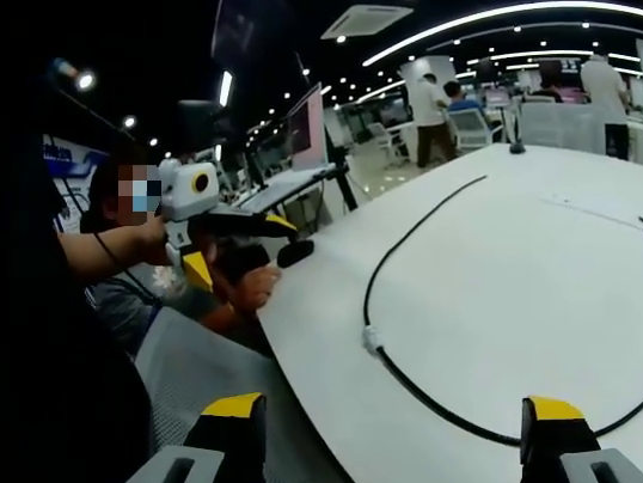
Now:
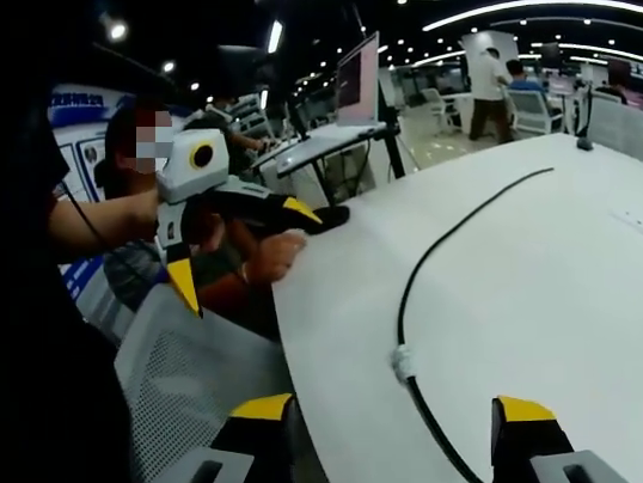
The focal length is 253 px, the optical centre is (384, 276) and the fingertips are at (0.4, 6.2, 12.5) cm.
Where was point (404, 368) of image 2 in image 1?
[372, 341]
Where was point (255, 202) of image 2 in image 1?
[242, 220]
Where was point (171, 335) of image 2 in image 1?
[177, 357]
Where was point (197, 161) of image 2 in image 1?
[198, 187]
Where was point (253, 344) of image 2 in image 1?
[251, 358]
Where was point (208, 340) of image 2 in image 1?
[212, 356]
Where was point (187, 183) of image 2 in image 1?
[189, 205]
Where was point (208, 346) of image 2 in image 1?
[213, 362]
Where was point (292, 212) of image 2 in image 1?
[273, 223]
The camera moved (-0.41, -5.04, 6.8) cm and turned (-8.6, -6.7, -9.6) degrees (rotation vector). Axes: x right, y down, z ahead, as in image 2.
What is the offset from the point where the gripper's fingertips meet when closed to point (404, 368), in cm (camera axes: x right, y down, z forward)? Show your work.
In image 1: (372, 341)
Lens distortion: small
With the camera's turn undone = (372, 341) rotated by (8.6, 6.7, 9.6) degrees = (394, 301)
Disparity in y = 301 - 368 = -67 px
Pixels from centre = 301 - 276 = 25 px
Depth = (focal length * move down - pixels from centre * move ahead) / disparity = (253 * (-5.04) - 25 * 6.8) / (-67) = (-1275.12 - 170) / (-67) = -1445.12 / (-67) = 21.6 cm
Right of the camera ~ 1.8 cm
Down from the camera ~ 8.3 cm
From the fingertips = (right, down, depth) - fingertips = (1.8, 8.3, 21.6) - (0.4, 6.2, 12.5) = (1.4, 2.1, 9.1) cm
Would closing now pinch that exact spot? no
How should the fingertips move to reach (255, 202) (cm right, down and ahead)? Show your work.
In image 1: (242, 220)
Lens distortion: too large to triangulate
Estimated depth ~ 23.7 cm
Right of the camera ~ -13.8 cm
Down from the camera ~ -7.9 cm
From the fingertips = (right, down, depth) - fingertips = (-13.8, -7.9, 23.7) - (0.4, 6.2, 12.5) = (-14.2, -14.1, 11.2) cm
Would closing now pinch that exact spot? no
